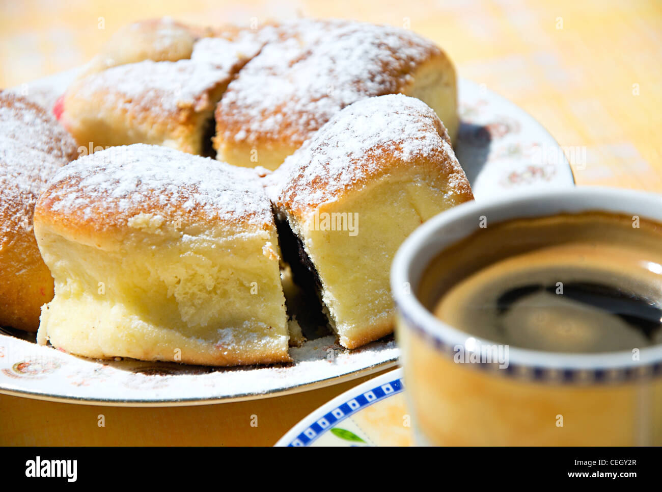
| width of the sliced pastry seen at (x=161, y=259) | 0.076 m |
